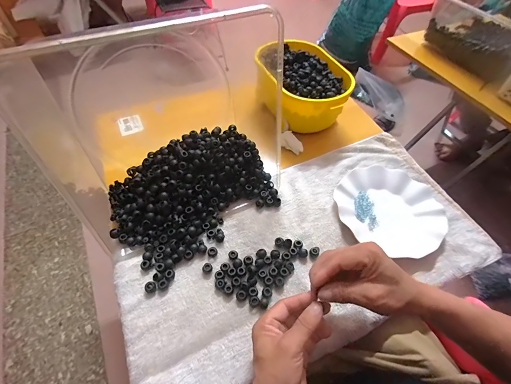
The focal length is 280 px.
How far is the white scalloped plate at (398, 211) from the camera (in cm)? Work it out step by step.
Endpoints: (338, 211), (445, 211)
Physical size ≈ 19.6 cm
Apparent size = 445 - 338 = 107 px
Distance = focal length × physical size / apparent size = 280 × 19.6 / 107 = 51.3 cm
